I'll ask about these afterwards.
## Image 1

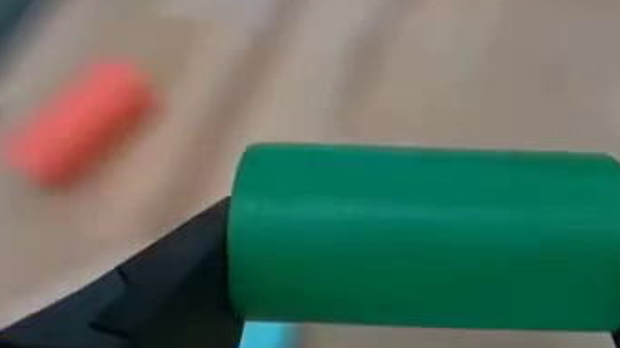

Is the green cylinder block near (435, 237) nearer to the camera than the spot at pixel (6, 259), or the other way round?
the green cylinder block near (435, 237)
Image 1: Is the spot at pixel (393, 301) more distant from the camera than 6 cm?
yep
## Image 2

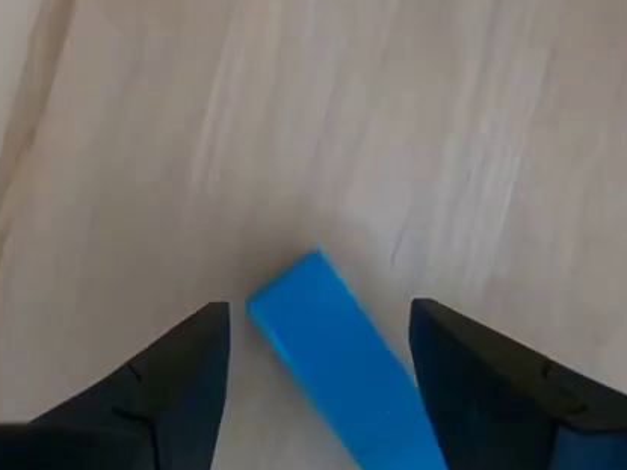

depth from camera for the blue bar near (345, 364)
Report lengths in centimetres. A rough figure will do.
12 cm
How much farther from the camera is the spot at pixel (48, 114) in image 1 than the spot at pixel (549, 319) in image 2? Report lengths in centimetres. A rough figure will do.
11 cm
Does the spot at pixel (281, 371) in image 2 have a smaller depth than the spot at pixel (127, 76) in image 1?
yep
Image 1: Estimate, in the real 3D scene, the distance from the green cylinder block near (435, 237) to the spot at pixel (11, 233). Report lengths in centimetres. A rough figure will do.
23 cm
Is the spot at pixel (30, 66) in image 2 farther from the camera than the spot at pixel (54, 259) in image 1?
nope
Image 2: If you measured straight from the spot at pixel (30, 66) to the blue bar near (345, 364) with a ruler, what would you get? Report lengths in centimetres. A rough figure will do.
13 cm
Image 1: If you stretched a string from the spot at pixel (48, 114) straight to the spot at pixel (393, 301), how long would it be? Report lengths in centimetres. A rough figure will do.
21 cm
